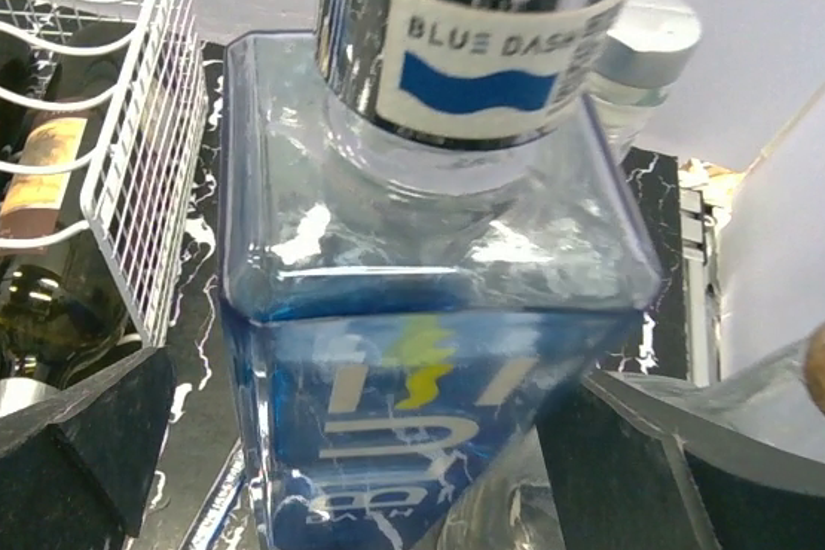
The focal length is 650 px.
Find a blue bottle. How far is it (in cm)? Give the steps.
Position in the image: (439, 277)
Edges: (222, 253), (647, 237)
Span in pixels = √((647 − 222)² + (253 − 237)²) = 425 px
Physical span ≈ 5.5 cm
Depth = focal length × physical span ÷ span in pixels = 650 × 5.5 ÷ 425 = 8.4 cm
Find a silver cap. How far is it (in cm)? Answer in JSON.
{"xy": [653, 37], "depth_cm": 17.4}
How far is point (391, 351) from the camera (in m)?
0.088
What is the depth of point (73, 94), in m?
0.354
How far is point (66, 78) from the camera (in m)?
0.359
